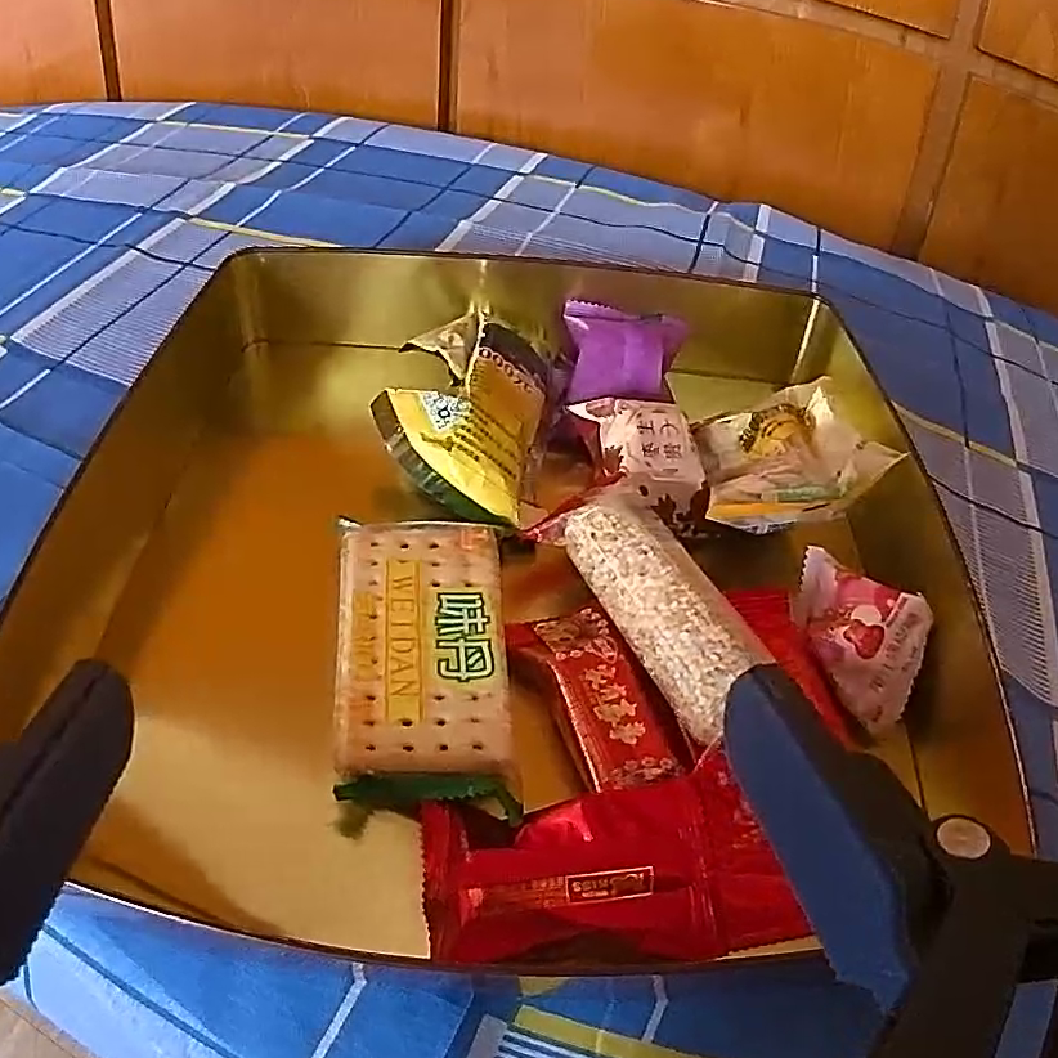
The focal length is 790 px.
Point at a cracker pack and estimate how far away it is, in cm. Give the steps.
Position in the image: (424, 657)
Opposite edges: (336, 659), (505, 659)
Size in the image = 505 - 336 = 169 px
Physical size ~ 4.8 cm
Distance = focal length * physical size / size in the image = 790 * 4.8 / 169 = 22.4 cm
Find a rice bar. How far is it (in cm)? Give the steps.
Position in the image: (659, 609)
Opposite edges: (622, 634), (701, 570)
Size in the image = sqrt((701 - 622)**2 + (634 - 570)**2) = 102 px
Physical size ~ 3.0 cm
Distance = focal length * physical size / size in the image = 790 * 3.0 / 102 = 23.2 cm
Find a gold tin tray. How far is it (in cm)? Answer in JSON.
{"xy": [202, 577], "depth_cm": 27.0}
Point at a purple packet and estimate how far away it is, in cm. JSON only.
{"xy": [621, 352], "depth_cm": 31.7}
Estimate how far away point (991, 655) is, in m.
0.174
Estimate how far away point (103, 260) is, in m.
0.443
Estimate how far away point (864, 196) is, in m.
0.506
